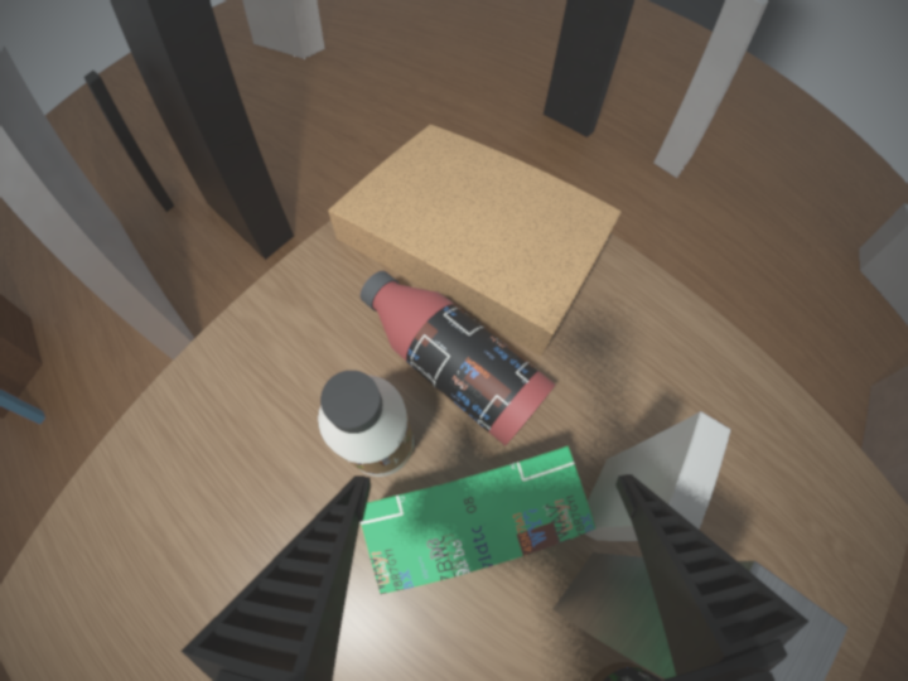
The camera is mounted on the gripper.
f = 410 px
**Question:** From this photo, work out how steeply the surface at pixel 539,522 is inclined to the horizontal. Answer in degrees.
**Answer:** around 0°

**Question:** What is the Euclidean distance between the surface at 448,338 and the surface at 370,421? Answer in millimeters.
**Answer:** around 94 millimeters

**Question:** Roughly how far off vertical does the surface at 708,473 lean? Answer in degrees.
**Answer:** around 90°

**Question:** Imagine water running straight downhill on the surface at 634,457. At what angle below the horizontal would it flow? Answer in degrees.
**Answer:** around 90°

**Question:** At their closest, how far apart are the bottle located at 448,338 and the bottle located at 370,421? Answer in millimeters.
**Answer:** around 29 millimeters

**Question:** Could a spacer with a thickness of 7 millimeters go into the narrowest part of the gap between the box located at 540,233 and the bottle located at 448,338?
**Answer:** yes

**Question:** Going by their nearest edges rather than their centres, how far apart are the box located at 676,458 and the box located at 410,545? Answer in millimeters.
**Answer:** around 6 millimeters

